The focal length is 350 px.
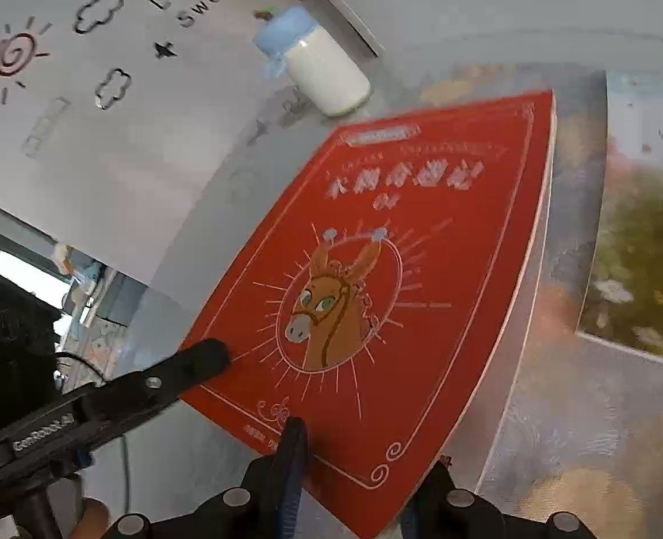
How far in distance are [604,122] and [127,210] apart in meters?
1.39

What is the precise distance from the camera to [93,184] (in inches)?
42.41

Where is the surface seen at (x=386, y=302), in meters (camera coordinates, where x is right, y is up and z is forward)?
(0.019, -0.012, 0.123)

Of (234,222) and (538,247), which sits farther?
(234,222)

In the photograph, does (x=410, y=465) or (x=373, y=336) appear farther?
(x=373, y=336)

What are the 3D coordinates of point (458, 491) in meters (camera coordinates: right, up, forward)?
(0.031, -0.052, 0.069)

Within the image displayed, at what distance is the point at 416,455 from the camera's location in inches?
3.32

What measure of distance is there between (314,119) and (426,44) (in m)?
0.15

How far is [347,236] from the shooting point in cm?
15.6

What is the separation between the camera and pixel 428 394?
0.09 metres

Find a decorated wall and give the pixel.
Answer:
[110,48]

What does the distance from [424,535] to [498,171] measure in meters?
0.12

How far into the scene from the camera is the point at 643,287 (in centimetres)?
9.5

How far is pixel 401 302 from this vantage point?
120 mm

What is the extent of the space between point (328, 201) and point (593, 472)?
166 millimetres

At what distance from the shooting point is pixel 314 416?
113 mm

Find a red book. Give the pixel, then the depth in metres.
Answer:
[384, 289], 0.127 metres

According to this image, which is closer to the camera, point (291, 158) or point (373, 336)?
point (373, 336)

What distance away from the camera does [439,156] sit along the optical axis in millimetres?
150
